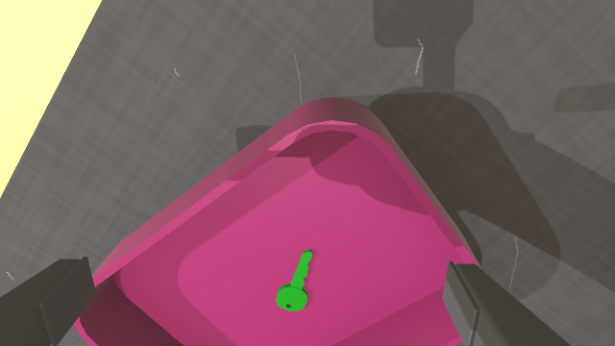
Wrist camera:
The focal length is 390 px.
proximity winner the key @ [295, 288] vs the spot at [175, 221]	The spot at [175, 221].
Euclidean the spot at [525, 302]–the key @ [295, 288]	0.164 m.
3D distance between the tray @ [267, 237] and the spot at [248, 309]	0.066 m.
the tray @ [267, 237] vs the spot at [558, 20] farther	The tray @ [267, 237].
the spot at [189, 10] or the spot at [525, 302] farther away	The spot at [525, 302].
the spot at [379, 309] distance from lens	0.285 m.
est. distance the spot at [175, 221] to the spot at [379, 309]	0.161 m.
the spot at [248, 309] camera depth	0.290 m.
